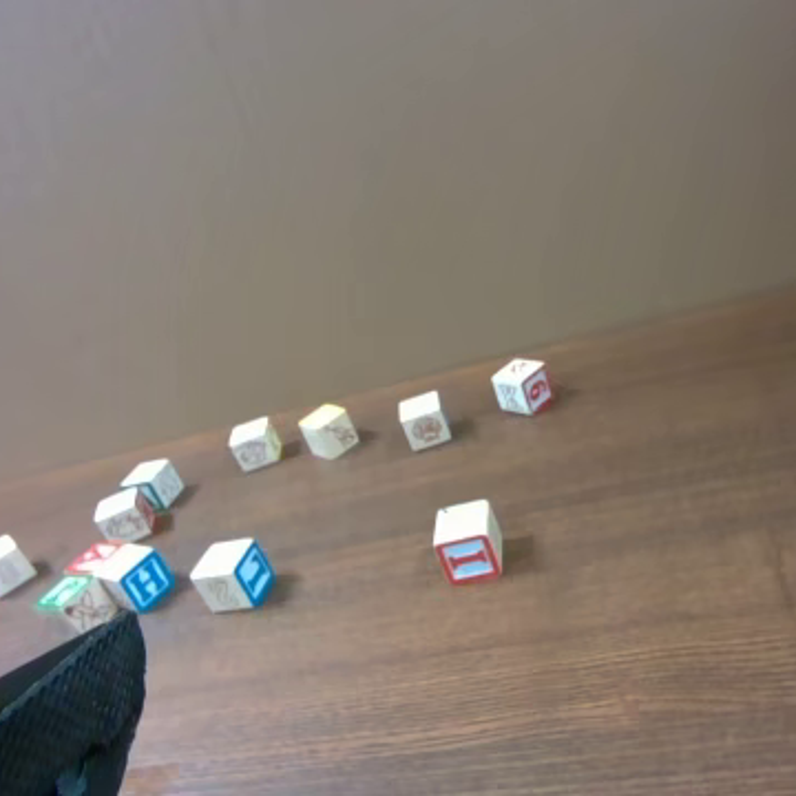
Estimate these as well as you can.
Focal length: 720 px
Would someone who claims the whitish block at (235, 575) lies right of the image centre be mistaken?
Yes
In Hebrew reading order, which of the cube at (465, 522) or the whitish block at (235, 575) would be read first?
The cube
